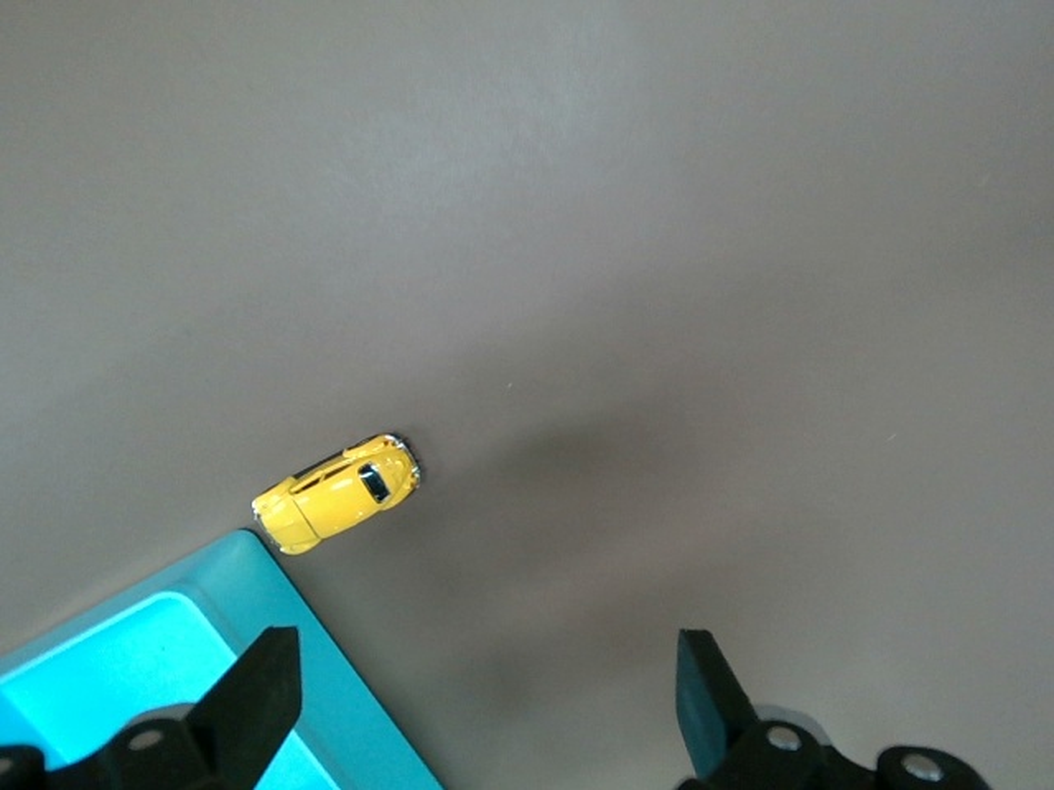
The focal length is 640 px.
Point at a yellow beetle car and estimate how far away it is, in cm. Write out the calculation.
Position in the image: (371, 476)
Edge pixels: (266, 530), (412, 455)
Apparent size = √((412 - 266)² + (530 - 455)²) = 164 px
True size ≈ 10.4 cm
Distance from the camera = focal length · true size / apparent size = 640 · 10.4 / 164 = 40.6 cm
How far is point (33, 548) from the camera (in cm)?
43.0
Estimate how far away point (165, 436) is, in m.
0.415
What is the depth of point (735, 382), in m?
0.421
